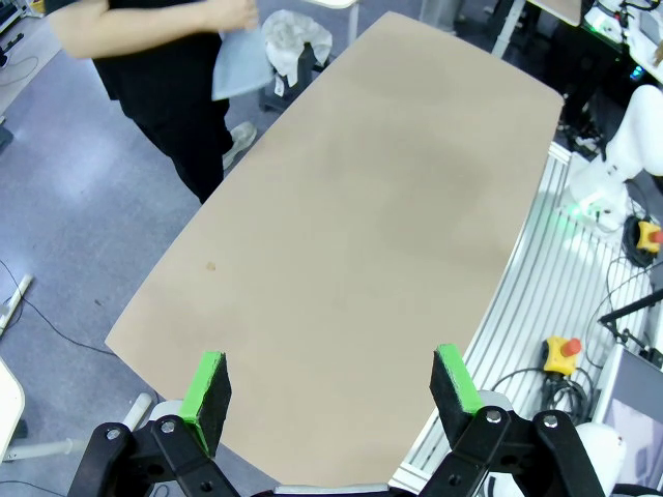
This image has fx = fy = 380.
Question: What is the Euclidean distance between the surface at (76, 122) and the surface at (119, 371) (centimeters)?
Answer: 167 centimetres

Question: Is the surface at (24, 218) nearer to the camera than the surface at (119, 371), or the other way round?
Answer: the surface at (119, 371)

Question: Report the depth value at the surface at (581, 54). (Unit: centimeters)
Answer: 146 centimetres

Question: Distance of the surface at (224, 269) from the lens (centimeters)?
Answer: 71 centimetres

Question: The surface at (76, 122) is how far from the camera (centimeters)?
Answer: 198 centimetres

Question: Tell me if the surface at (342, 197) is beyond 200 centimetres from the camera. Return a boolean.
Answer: false

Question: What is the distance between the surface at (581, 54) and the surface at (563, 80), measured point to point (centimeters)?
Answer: 28 centimetres

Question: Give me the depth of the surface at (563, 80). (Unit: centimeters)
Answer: 174 centimetres

